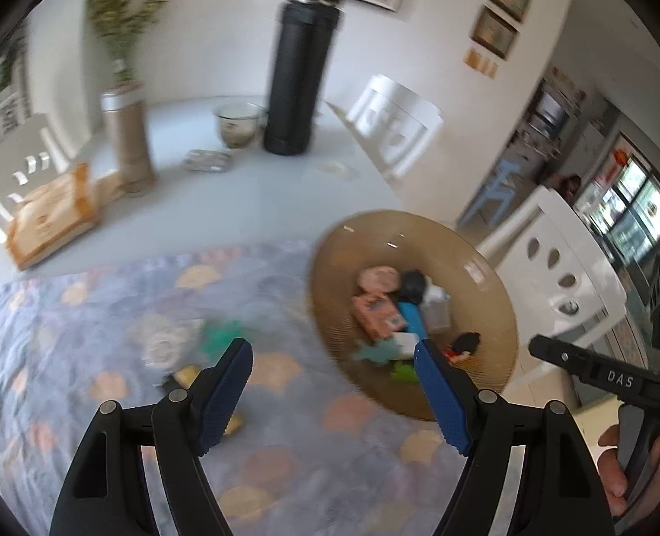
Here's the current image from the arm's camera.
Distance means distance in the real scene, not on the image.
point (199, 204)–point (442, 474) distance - 49 centimeters
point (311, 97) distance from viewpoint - 41 centimeters
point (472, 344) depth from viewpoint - 28 centimeters
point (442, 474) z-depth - 21 centimeters
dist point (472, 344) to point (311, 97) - 47 centimeters
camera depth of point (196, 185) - 40 centimeters
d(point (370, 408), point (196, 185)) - 43 centimeters
